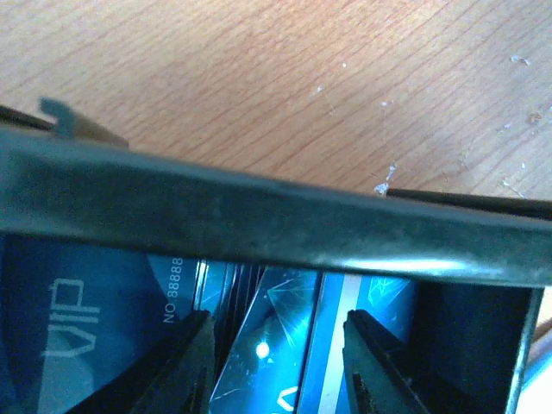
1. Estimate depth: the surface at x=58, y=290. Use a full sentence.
Measured from the camera, the surface at x=58, y=290 is 8.7 centimeters away.
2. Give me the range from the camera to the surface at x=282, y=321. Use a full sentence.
The surface at x=282, y=321 has a depth from the camera of 10.5 centimeters.
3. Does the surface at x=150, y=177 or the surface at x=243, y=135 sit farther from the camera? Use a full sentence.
Out of the surface at x=150, y=177 and the surface at x=243, y=135, the one further from the camera is the surface at x=243, y=135.
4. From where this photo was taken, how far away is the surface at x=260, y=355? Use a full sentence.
The estimated depth of the surface at x=260, y=355 from the camera is 10.4 centimeters.
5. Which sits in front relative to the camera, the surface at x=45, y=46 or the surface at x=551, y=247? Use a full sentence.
Of the surface at x=45, y=46 and the surface at x=551, y=247, the shallower in depth is the surface at x=551, y=247.
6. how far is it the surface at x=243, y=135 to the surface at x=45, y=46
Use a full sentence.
The Euclidean distance from the surface at x=243, y=135 to the surface at x=45, y=46 measures 6.1 centimeters.
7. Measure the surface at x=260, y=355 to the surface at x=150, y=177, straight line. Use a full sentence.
The Euclidean distance from the surface at x=260, y=355 to the surface at x=150, y=177 measures 8.6 centimeters.
